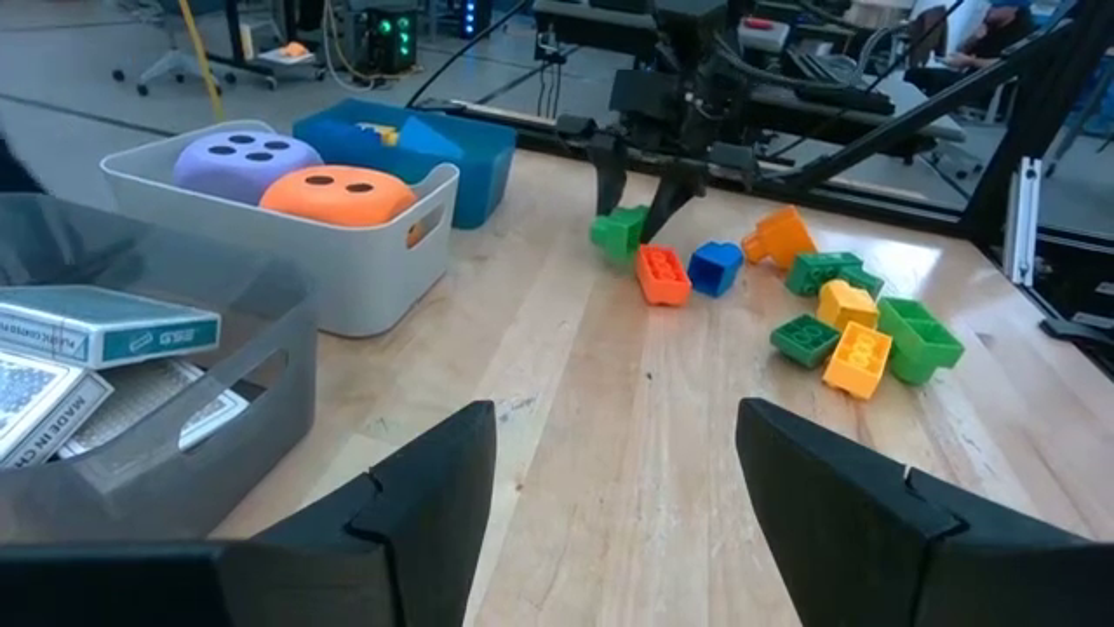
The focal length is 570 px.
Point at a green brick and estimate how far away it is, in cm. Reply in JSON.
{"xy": [806, 340], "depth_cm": 40.8}
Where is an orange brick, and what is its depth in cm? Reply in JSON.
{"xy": [857, 366], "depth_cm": 38.3}
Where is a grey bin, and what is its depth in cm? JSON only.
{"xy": [141, 490], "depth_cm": 20.2}
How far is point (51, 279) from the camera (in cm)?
32.7
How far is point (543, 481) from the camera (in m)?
0.298
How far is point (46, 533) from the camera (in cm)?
18.5
